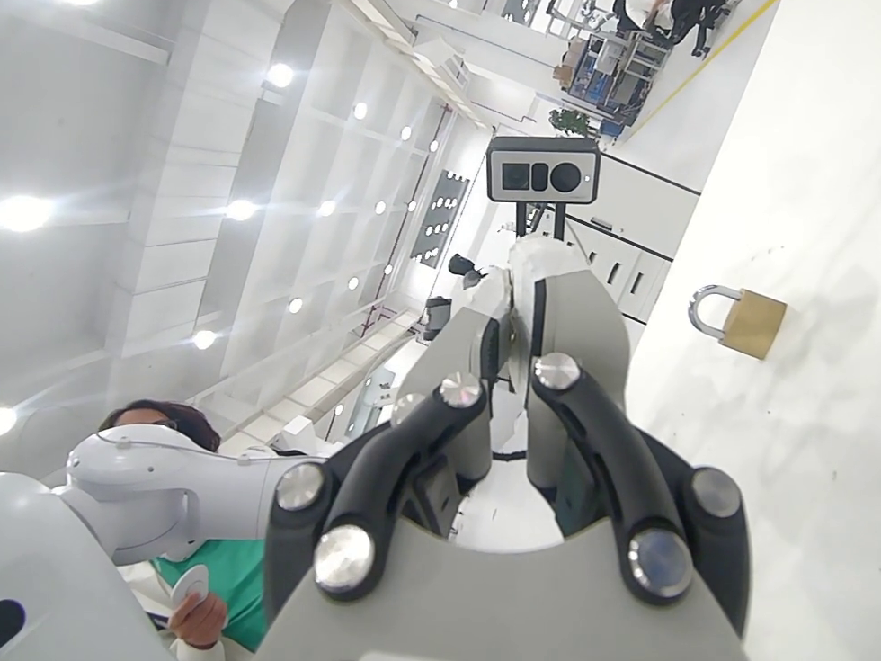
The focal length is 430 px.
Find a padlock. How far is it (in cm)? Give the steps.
Location: (756, 317)
Edges: (723, 344), (744, 290)
Apparent span = sqrt((744 - 723)^2 + (344 - 290)^2) = 58 px
Real span ≈ 4.1 cm
Distance = focal length * real span / apparent span = 430 * 4.1 / 58 = 30.4 cm
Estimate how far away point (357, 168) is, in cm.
542.8
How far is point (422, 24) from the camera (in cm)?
535.3
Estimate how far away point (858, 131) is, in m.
0.283
